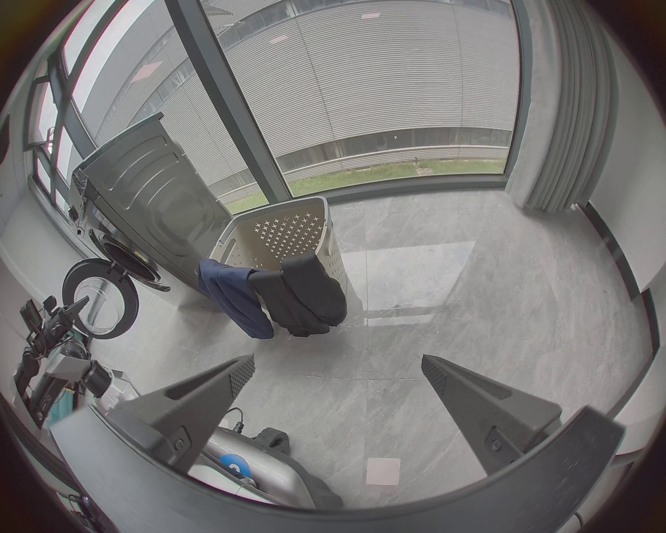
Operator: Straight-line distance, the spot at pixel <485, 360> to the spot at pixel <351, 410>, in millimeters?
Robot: About 454 mm
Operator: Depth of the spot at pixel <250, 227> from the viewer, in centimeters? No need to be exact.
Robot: About 63 cm
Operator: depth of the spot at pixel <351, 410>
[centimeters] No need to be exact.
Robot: About 46 cm
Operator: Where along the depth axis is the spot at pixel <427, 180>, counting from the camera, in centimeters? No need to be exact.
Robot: About 93 cm
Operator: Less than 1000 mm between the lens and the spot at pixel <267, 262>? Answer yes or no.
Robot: Yes
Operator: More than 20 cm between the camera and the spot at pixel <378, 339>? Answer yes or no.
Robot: Yes
